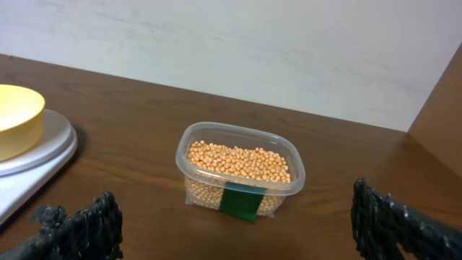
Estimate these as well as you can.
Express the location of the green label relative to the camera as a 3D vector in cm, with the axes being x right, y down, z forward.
(1.3, 9.1, 28.1)

